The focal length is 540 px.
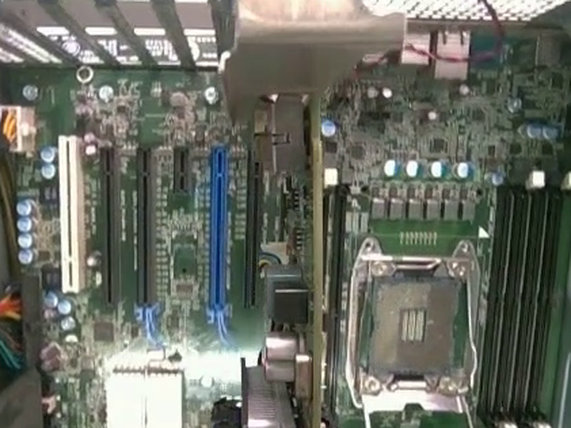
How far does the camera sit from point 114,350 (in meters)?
0.302

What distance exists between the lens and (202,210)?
0.303 m

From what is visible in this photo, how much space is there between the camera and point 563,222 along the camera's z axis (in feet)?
1.057

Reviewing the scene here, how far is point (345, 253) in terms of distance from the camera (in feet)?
1.022

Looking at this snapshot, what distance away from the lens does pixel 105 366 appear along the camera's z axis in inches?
11.89

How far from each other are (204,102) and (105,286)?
11.8 centimetres

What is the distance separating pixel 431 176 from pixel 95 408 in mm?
238

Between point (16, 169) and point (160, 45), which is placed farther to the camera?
point (16, 169)

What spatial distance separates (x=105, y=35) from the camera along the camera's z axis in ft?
0.768

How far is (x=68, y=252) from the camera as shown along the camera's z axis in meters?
0.284

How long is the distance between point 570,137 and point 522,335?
11.7 cm

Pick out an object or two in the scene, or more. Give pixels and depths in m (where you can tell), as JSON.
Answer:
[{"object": "gpu", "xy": [313, 332]}, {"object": "socket", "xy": [406, 332], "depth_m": 0.317}]

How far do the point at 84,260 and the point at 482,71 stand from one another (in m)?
0.247

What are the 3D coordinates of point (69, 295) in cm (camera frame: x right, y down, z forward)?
(-12.5, 4.7, 29.7)

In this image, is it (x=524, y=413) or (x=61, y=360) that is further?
(x=524, y=413)

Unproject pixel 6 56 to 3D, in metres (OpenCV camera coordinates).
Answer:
(-0.139, -0.079, 0.260)

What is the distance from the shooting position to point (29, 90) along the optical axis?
0.949 ft

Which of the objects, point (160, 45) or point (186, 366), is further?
point (186, 366)
